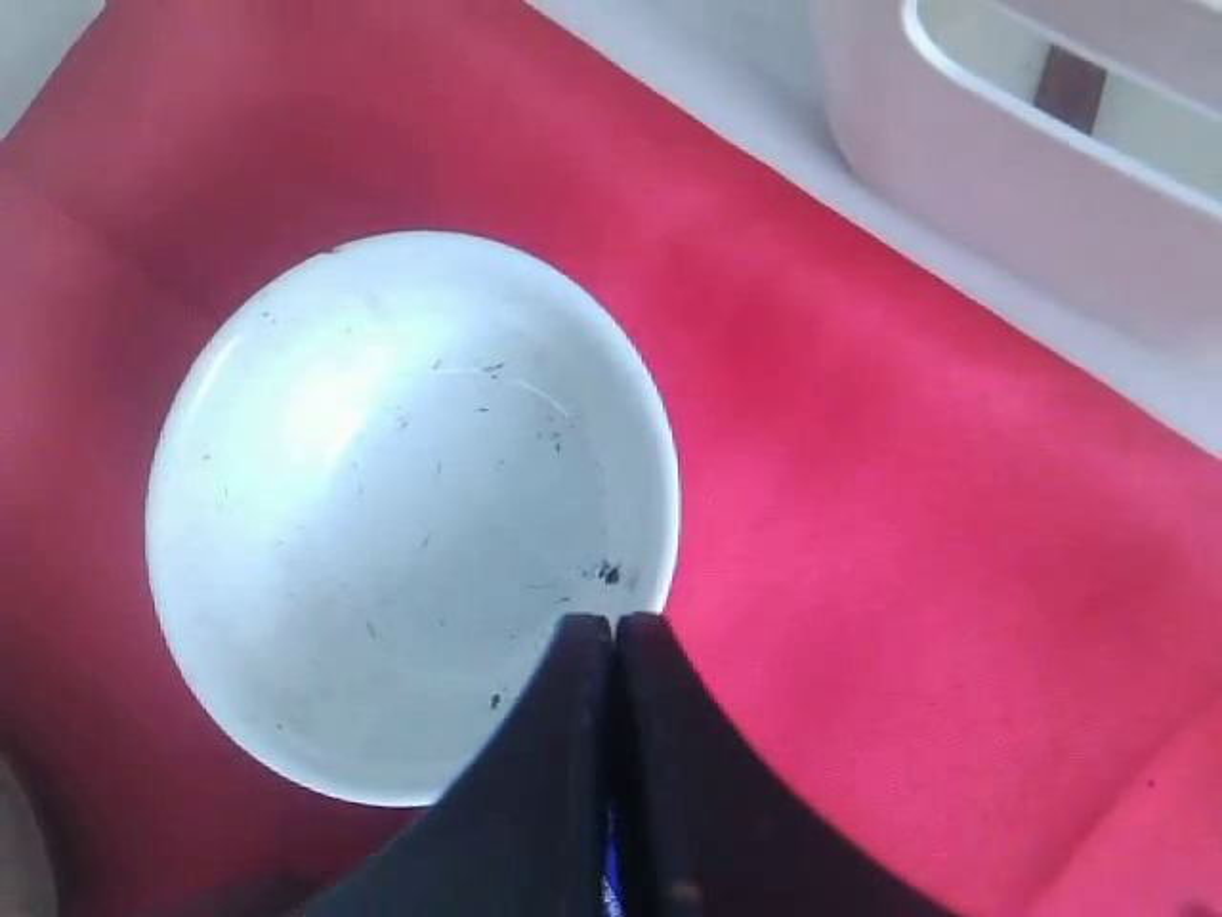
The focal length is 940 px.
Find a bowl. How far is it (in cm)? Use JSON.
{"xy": [413, 467], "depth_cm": 26.4}
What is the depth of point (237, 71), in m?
0.289
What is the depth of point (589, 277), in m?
0.259
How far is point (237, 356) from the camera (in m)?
0.232
